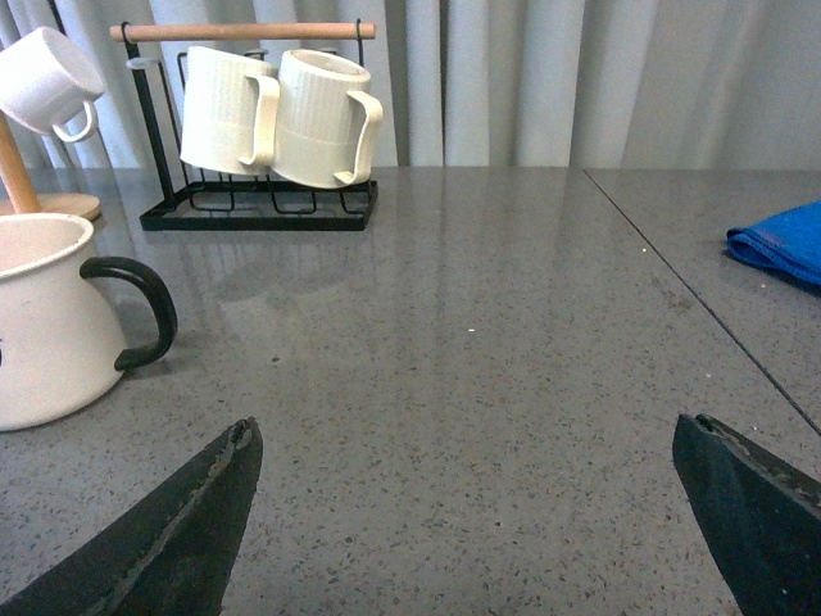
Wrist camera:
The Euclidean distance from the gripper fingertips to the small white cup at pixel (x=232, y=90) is 41.9 cm.
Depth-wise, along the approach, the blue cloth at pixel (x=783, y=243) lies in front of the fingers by 29.7 cm.
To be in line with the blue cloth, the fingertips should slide 28.3 cm to the right.
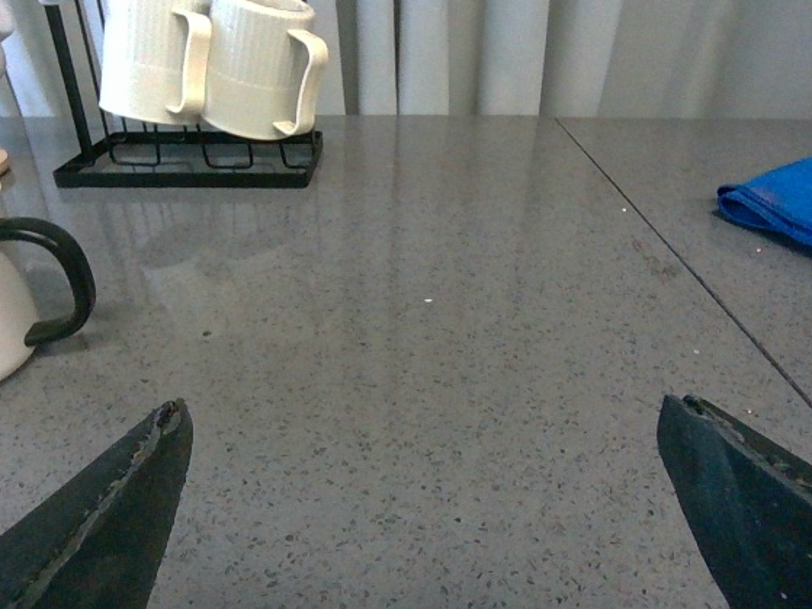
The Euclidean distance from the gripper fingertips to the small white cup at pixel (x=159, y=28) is 42.0 cm.
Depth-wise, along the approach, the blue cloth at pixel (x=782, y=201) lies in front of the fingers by 29.8 cm.
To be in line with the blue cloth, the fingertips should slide 28.4 cm to the right.
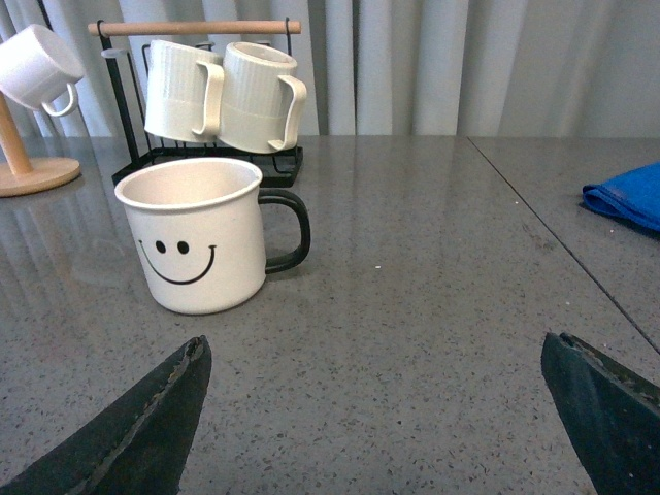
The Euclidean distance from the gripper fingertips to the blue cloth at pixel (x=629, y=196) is 41.8 cm.
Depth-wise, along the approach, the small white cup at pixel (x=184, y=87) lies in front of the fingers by 38.7 cm.
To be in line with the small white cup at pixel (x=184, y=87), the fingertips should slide 16.5 cm to the left.
